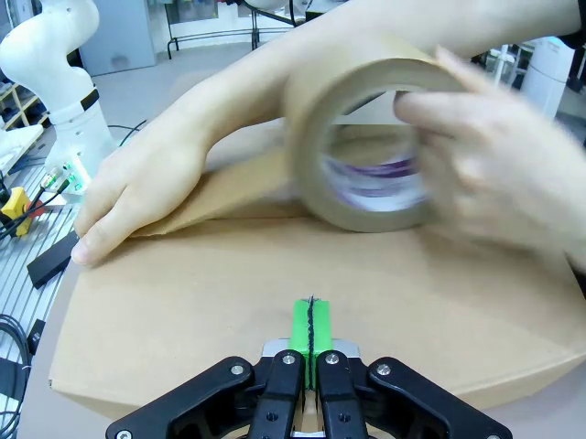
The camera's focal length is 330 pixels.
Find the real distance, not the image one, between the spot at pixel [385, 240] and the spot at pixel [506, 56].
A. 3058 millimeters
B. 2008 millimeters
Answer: A. 3058 millimeters
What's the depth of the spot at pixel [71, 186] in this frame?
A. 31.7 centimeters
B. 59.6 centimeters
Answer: B. 59.6 centimeters
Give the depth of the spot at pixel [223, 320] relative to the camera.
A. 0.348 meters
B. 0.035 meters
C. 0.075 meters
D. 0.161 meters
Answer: D. 0.161 meters
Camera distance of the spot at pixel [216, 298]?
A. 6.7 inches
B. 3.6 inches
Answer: A. 6.7 inches
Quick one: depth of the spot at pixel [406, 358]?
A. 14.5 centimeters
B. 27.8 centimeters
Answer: A. 14.5 centimeters
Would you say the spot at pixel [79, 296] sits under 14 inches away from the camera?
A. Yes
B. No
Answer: A. Yes
